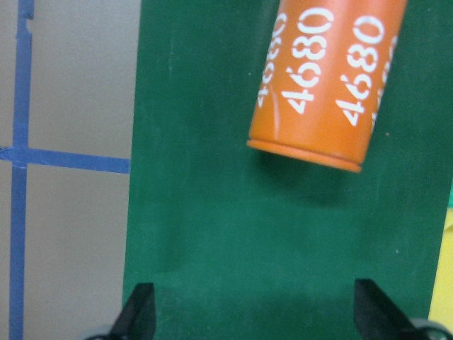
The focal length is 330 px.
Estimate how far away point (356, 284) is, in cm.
14.2
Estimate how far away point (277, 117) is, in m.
0.12
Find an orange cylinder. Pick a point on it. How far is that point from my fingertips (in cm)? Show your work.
Where the fingertips would meet: pixel (252, 288), depth ≈ 16.0 cm
Orange cylinder: pixel (333, 46), depth ≈ 11.7 cm
Forward = object depth - fingertip depth = 11.7 - 16.0 = -4.3 cm
Right of the fingertips ≈ 2.5 cm
Down from the fingertips ≈ -10.1 cm
Straight-line distance = √(forward² + right² + down²) = √((-4.3)² + 2.5² + (-10.1)²) = 11.3 cm
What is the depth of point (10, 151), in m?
0.22
